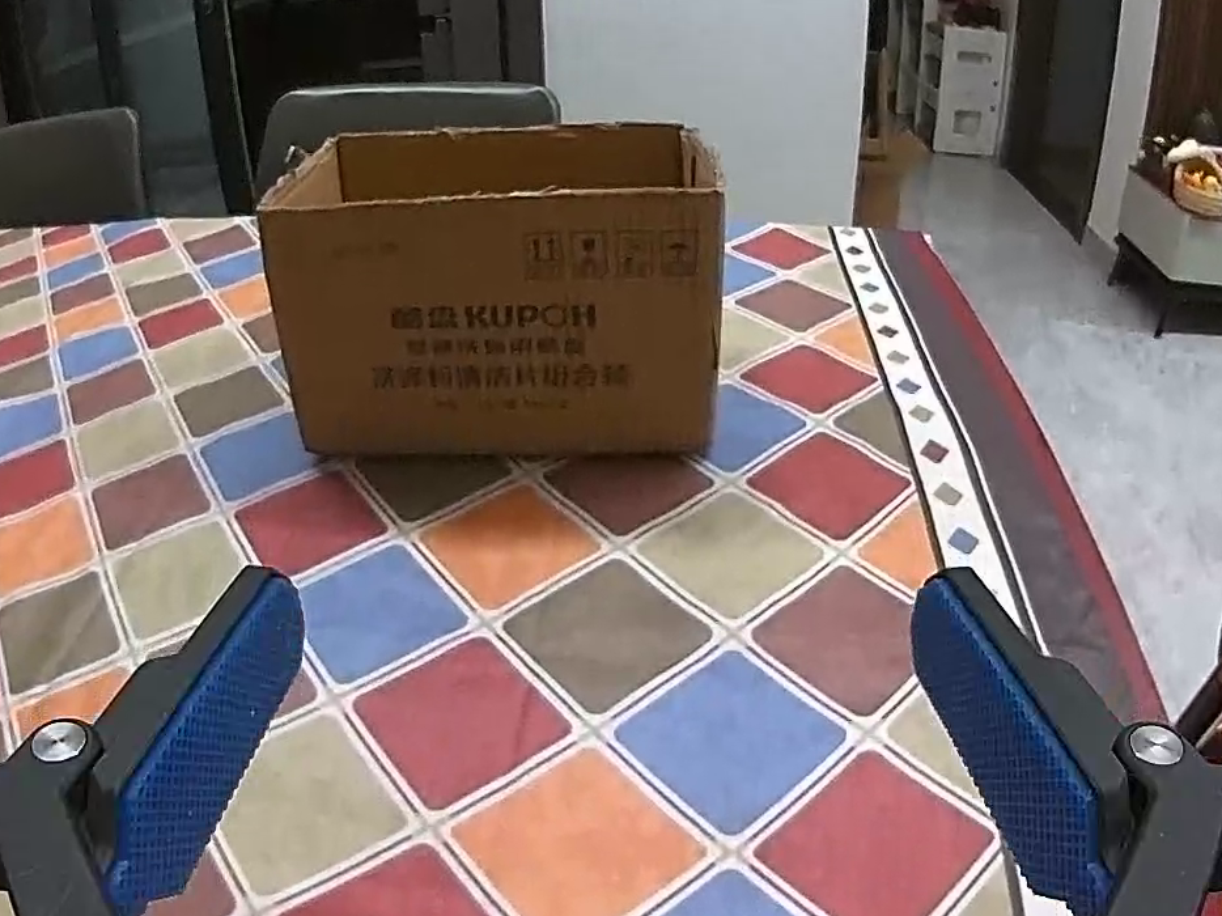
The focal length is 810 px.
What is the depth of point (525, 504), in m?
0.406
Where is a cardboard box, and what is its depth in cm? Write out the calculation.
Pixel: (475, 291)
Opposite edges: (270, 292), (720, 287)
Size in the image = √((720 - 270)² + (292 - 287)²) = 450 px
Actual size ≈ 22.4 cm
Depth = focal length × actual size / size in the image = 810 × 22.4 / 450 = 40.3 cm
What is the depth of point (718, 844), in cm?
24.1
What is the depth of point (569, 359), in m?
0.400
